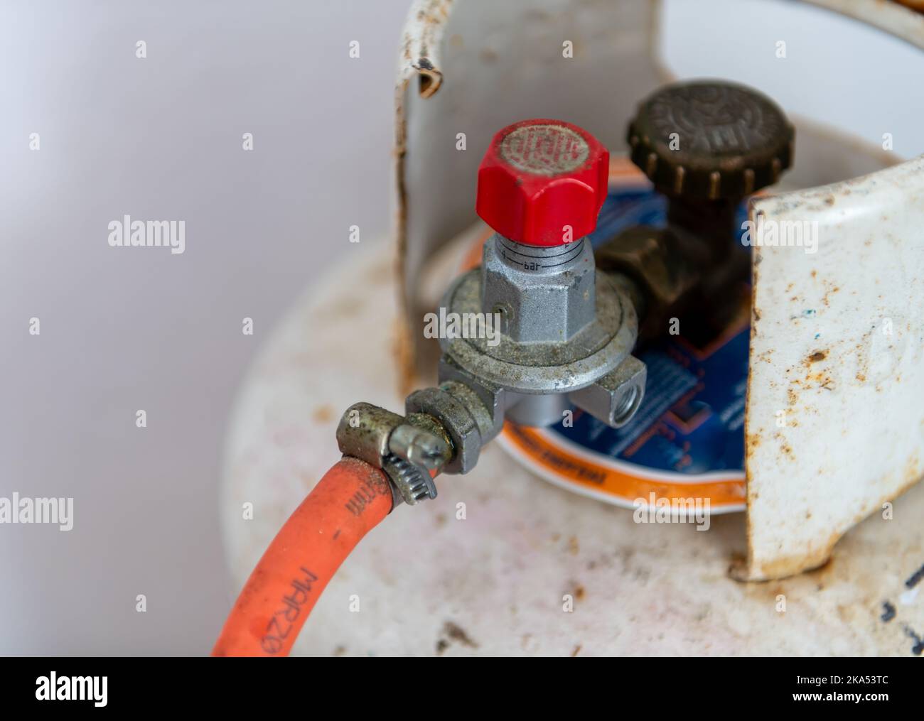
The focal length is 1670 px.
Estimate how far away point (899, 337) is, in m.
0.371
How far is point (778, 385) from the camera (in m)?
0.368
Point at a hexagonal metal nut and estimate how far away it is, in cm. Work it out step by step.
Location: (539, 289)
Edge pixels: (481, 274), (595, 304)
Size in pixels = √((595 - 481)² + (304 - 274)²) = 118 px
True size ≈ 2.7 cm
Distance = focal length · true size / size in pixels = 1670 · 2.7 / 118 = 38.2 cm
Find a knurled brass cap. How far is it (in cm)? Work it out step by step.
Location: (711, 139)
Edge pixels: (629, 136), (792, 145)
Size in pixels = √((792 - 629)² + (145 - 136)²) = 163 px
True size ≈ 4.1 cm
Distance = focal length · true size / size in pixels = 1670 · 4.1 / 163 = 42.0 cm
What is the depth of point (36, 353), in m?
0.570
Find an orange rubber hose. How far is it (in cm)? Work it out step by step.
Location: (304, 560)
Edge pixels: (234, 655), (372, 466)
Size in pixels = √((372 - 234)² + (655 - 466)²) = 234 px
True size ≈ 5.1 cm
Distance = focal length · true size / size in pixels = 1670 · 5.1 / 234 = 36.4 cm
